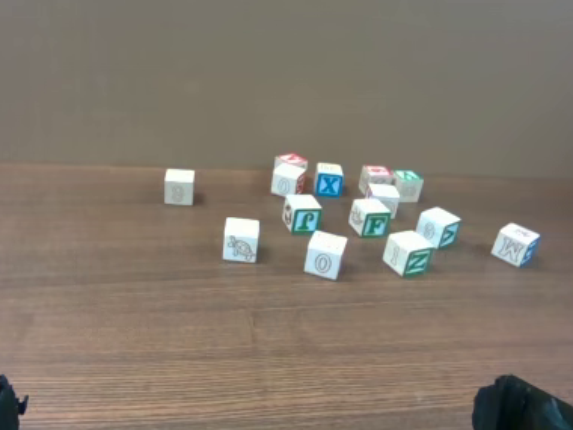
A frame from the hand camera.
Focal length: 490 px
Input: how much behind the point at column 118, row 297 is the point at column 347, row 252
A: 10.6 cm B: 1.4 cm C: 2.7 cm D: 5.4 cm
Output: A: 10.6 cm
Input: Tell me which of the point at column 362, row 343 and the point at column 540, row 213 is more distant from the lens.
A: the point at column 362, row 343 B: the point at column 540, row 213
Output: B: the point at column 540, row 213
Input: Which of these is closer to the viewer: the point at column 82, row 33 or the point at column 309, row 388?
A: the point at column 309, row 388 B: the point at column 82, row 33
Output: A: the point at column 309, row 388
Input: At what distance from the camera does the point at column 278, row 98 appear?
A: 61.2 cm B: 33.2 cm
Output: A: 61.2 cm
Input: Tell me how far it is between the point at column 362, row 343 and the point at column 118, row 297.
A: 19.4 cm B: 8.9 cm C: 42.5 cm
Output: A: 19.4 cm
